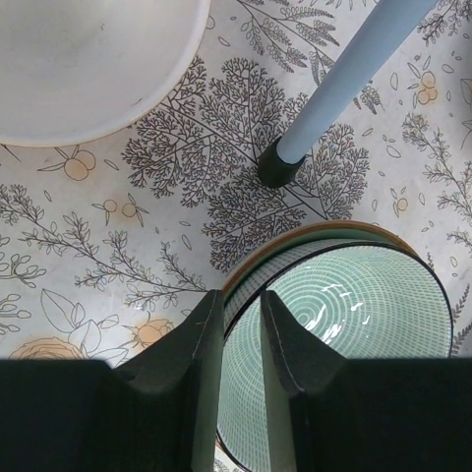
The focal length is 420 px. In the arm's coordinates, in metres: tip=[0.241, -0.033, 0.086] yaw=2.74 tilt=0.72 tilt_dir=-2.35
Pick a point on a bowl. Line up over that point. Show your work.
Bowl: at (34, 73)
Spot straight below the gripper: (239, 289)
Offset right in the image ≈ -0.070 m
Offset up in the image ≈ 0.080 m
Image right, in the arm's axes = (cos(yaw), sin(yaw)) = (cos(2.74), sin(2.74)) = (-0.920, 0.391)
Image up, in the arm's axes = (-sin(yaw), cos(yaw)) = (-0.391, -0.920)
Move = offset right × image right + offset up × image up = -0.070 × (-0.920, 0.391) + 0.080 × (-0.391, -0.920) = (0.033, -0.101) m
Goal = tip + move = (0.241, -0.033) + (0.033, -0.101) = (0.274, -0.134) m
Length of the move = √(0.033² + (-0.101)²) = 0.106 m
Already lined up (within 0.02 m)? 0.106 ≥ 0.02, so no
